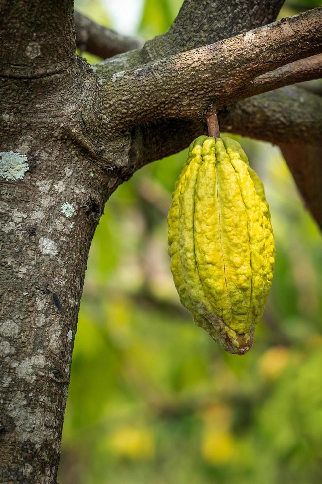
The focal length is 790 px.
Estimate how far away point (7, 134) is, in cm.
61.9
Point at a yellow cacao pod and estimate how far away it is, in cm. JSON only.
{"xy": [221, 241], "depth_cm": 63.5}
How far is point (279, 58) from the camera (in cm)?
62.1
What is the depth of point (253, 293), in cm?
64.0
